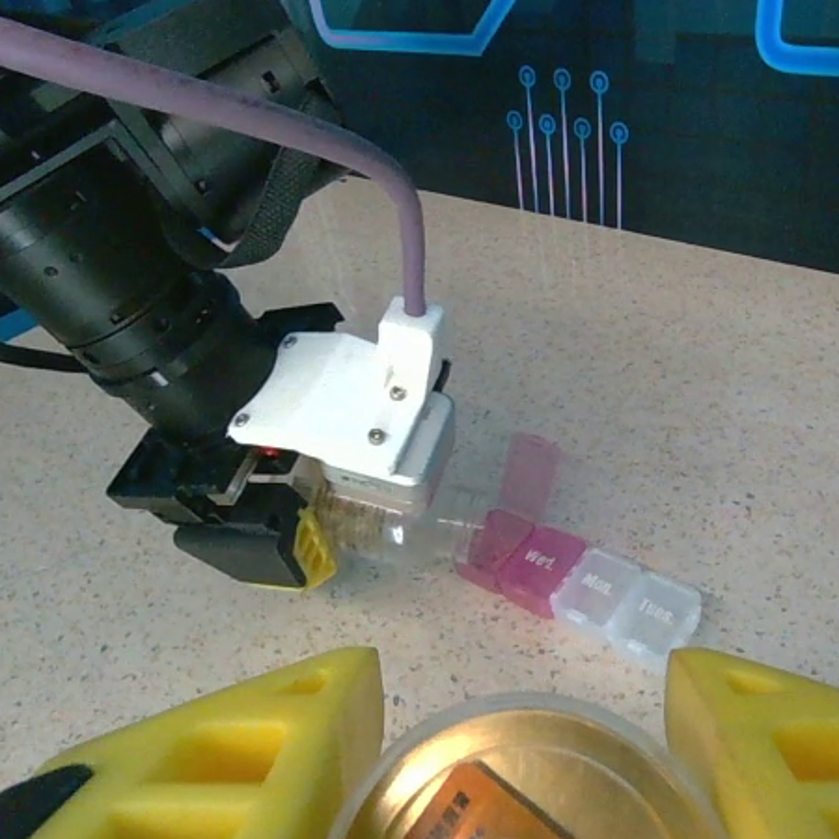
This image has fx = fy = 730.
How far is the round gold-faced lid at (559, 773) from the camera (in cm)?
7.2
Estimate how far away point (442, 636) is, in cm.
34.1
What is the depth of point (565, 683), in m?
0.316
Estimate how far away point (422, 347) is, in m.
0.256
